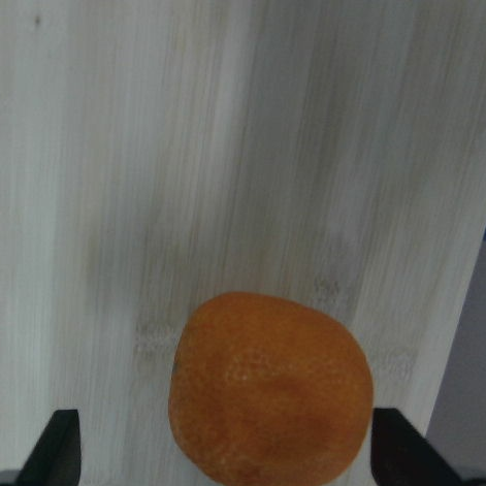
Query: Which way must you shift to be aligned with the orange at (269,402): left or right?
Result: The orange at (269,402) is positioned to the gripper's right.
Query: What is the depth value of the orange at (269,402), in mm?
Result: The distance between the camera and the orange at (269,402) comes out to 155 mm.
